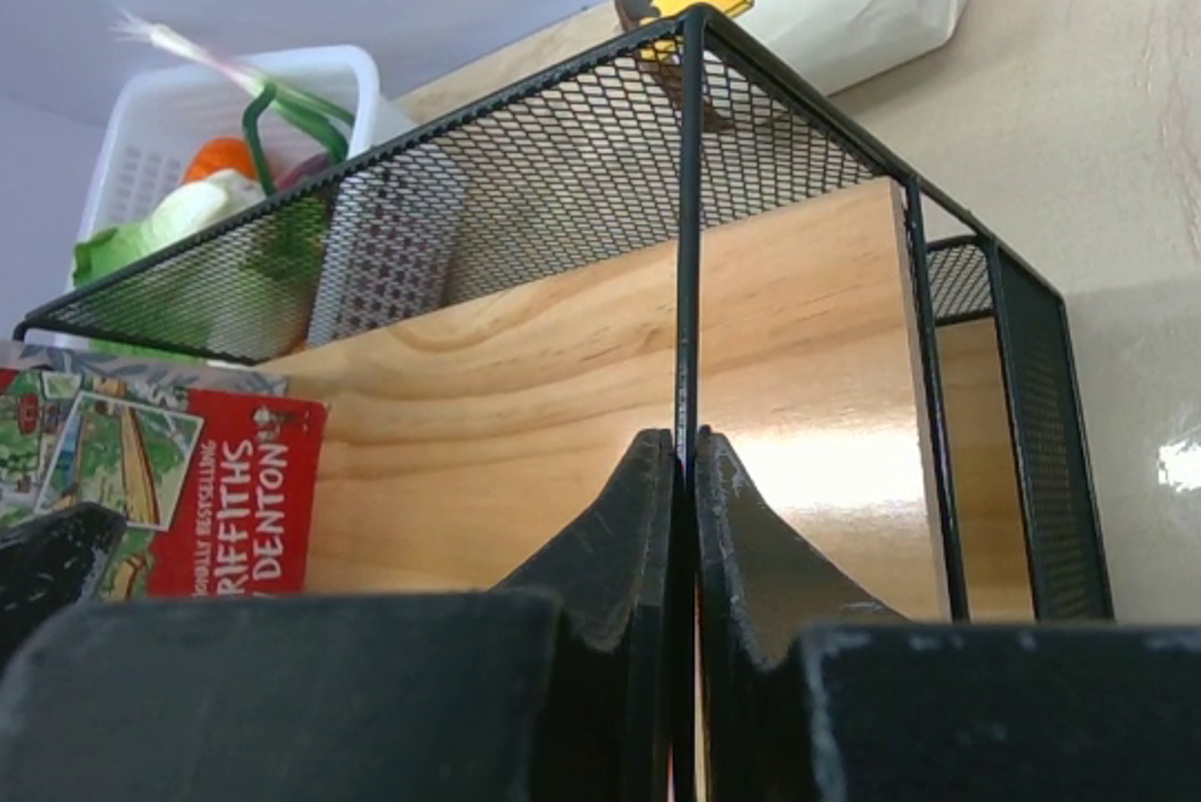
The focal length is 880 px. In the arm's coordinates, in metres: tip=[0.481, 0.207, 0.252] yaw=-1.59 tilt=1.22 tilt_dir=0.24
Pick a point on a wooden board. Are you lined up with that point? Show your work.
Wooden board: pixel (487, 414)
Spot straight below the gripper: (850, 481)
Offset right in the image ≈ -0.122 m
Offset up in the image ≈ 0.028 m
Image right, in the arm's axes = (cos(yaw), sin(yaw)) = (cos(-1.59), sin(-1.59)) = (-0.019, -1.000)
Image up, in the arm's axes = (-sin(yaw), cos(yaw)) = (1.000, -0.019)
Move = offset right · image right + offset up · image up = -0.122 · (-0.019, -1.000) + 0.028 · (1.000, -0.019) = (0.030, 0.121) m
Target = tip + move = (0.481, 0.207) + (0.030, 0.121) = (0.511, 0.328) m
Length of the move = √(0.030² + 0.121²) = 0.125 m
Lined up (within 0.02 m)? 0.125 ≥ 0.02, so no
